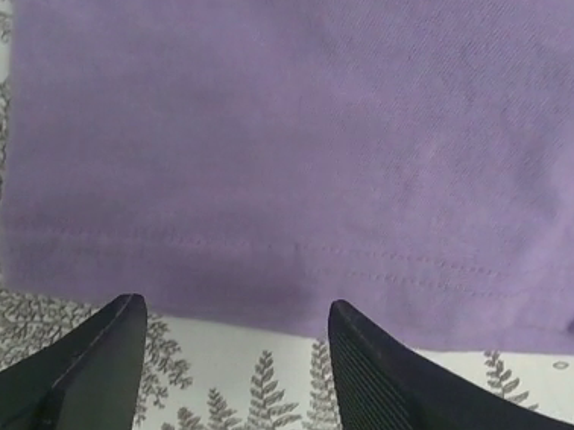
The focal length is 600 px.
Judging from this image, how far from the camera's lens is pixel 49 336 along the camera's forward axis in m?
0.17

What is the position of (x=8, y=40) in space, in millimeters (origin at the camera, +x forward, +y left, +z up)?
(138, 66, 42)

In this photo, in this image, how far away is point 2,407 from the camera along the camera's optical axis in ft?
0.25

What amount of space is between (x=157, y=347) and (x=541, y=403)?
0.12m

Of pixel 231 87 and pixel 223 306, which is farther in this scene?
pixel 223 306

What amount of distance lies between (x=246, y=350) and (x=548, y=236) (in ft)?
0.29

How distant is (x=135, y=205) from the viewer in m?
0.15

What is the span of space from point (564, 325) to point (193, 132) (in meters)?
0.12

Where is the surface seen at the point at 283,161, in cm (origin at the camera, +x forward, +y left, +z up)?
(15.3, 0.1, 1.3)

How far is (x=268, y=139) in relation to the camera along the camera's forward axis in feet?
0.49

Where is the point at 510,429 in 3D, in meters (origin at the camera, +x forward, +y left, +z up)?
(0.072, -0.027, -0.026)

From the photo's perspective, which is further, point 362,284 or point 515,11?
point 362,284

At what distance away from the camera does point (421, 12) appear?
0.14 meters

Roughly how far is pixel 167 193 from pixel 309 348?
2.44 inches

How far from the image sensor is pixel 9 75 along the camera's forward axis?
0.461 ft

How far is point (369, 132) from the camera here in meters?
0.15

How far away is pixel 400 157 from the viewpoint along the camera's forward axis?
0.509ft

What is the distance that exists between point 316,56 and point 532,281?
0.09m

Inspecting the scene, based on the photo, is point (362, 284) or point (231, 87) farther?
point (362, 284)

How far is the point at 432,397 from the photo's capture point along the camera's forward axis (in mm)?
86

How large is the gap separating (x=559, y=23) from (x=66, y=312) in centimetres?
14.7
